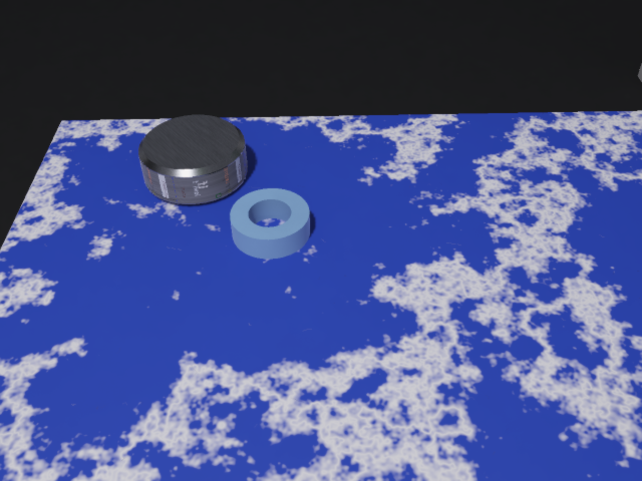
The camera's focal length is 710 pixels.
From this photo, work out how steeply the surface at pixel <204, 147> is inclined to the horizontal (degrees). 0
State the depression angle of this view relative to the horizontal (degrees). 42
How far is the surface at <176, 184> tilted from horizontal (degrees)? 90
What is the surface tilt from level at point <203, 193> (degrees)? 90
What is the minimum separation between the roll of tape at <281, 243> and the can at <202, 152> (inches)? 1.0
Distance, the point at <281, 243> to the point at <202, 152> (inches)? 4.2
